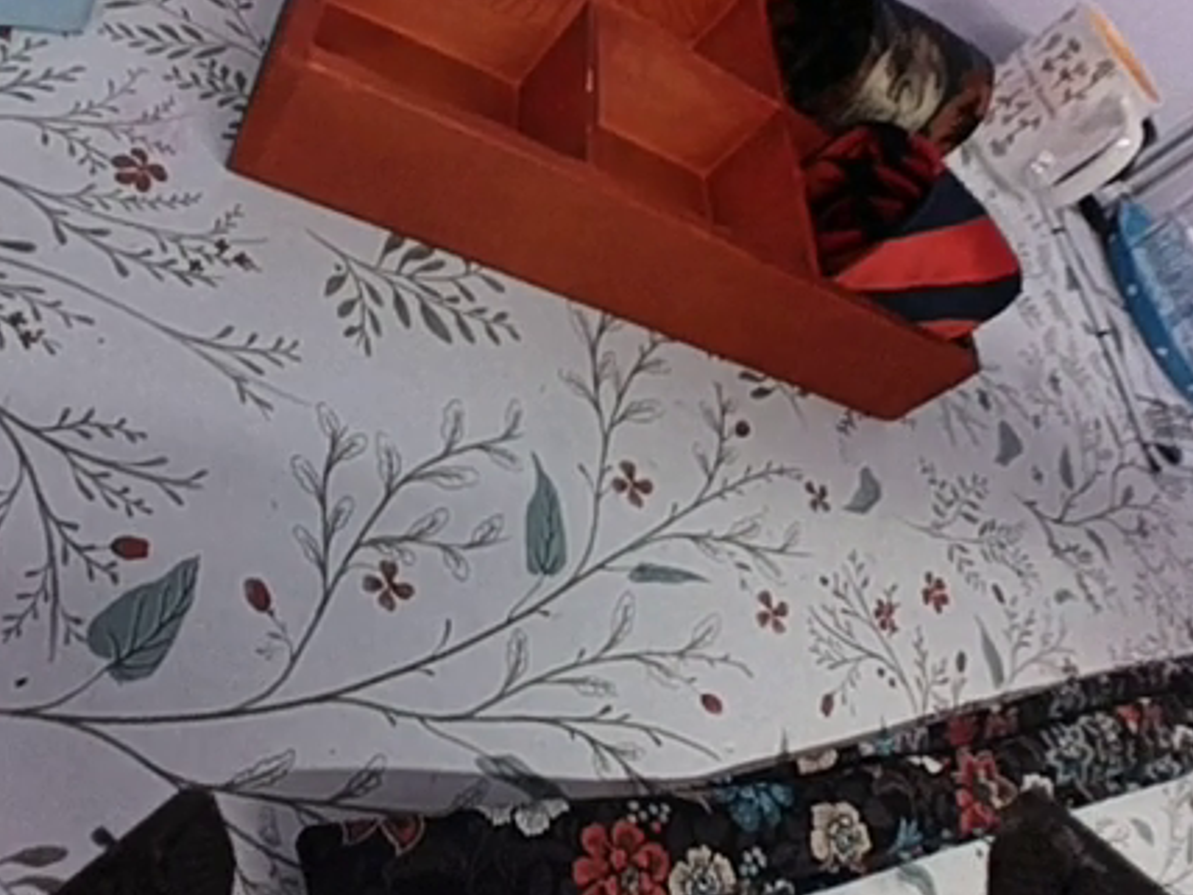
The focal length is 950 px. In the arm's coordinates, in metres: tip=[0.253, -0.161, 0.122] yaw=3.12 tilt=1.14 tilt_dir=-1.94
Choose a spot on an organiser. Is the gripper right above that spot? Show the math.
Organiser: pixel (519, 68)
Where the gripper would land: (308, 864)
Gap right in the image ≈ 0.037 m
Gap up in the image ≈ 0.257 m
Image right, in the arm's axes = (cos(yaw), sin(yaw)) = (cos(3.12), sin(3.12)) = (-1.000, 0.022)
Image up, in the arm's axes = (-sin(yaw), cos(yaw)) = (-0.022, -1.000)
Move = gap right × image right + gap up × image up = 0.037 × (-1.000, 0.022) + 0.257 × (-0.022, -1.000) = (-0.043, -0.256) m
New position = tip + move = (0.253, -0.161) + (-0.043, -0.256) = (0.210, -0.417) m
Distance to move = √((-0.043)² + (-0.256)²) = 0.260 m
Lined up (within 0.02 m)? 0.260 ≥ 0.02, so no
